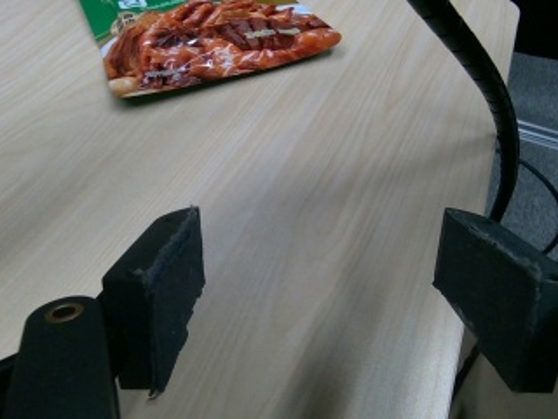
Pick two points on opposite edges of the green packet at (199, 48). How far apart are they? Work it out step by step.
Physical span ≈ 16.1 cm
Opposite edges: (102, 48), (326, 48)
Apparent span = 326 - 102 = 224 px
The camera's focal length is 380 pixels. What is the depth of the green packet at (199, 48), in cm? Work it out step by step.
Depth = focal length * physical span / apparent span = 380 * 16.1 / 224 = 27.3 cm
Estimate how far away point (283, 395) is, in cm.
14.0
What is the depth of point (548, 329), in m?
0.068
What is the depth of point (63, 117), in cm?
22.9
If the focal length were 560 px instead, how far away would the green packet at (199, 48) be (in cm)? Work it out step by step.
Depth = focal length * physical span / apparent span = 560 * 16.1 / 224 = 40.2 cm
